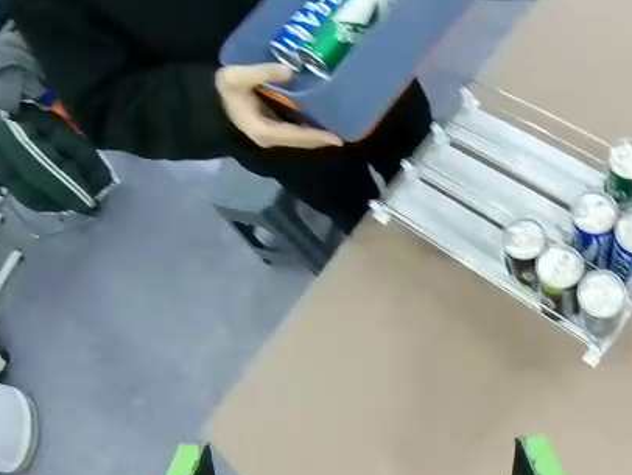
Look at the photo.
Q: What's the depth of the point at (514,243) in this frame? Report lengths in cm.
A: 59.9
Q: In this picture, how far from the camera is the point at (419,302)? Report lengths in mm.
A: 751
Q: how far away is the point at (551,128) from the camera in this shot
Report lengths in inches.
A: 30.1
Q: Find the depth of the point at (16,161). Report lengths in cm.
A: 198.4
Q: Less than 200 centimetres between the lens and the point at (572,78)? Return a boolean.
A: True
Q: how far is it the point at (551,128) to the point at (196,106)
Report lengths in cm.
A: 50.1
